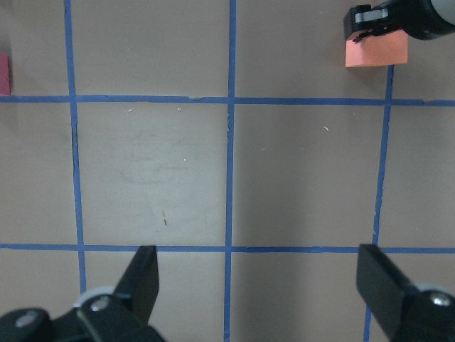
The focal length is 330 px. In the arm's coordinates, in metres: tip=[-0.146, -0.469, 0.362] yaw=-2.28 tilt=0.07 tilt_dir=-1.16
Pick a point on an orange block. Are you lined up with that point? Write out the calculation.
Orange block: at (384, 50)
Going straight down, the gripper lands at: (238, 161)
Offset right in the picture ~ 0.192 m
Offset up in the picture ~ 0.151 m
Picture right, in the arm's axes = (cos(yaw), sin(yaw)) = (cos(-2.28), sin(-2.28)) = (-0.651, -0.759)
Picture up, in the arm's axes = (-sin(yaw), cos(yaw)) = (0.759, -0.651)
Move = offset right * picture right + offset up * picture up = 0.192 * (-0.651, -0.759) + 0.151 * (0.759, -0.651) = (-0.010, -0.244) m
New position = tip + move = (-0.146, -0.469) + (-0.010, -0.244) = (-0.156, -0.713) m
Length of the move = sqrt((-0.010)**2 + (-0.244)**2) = 0.244 m
Lined up (within 0.02 m)? 0.244 >= 0.02, so no
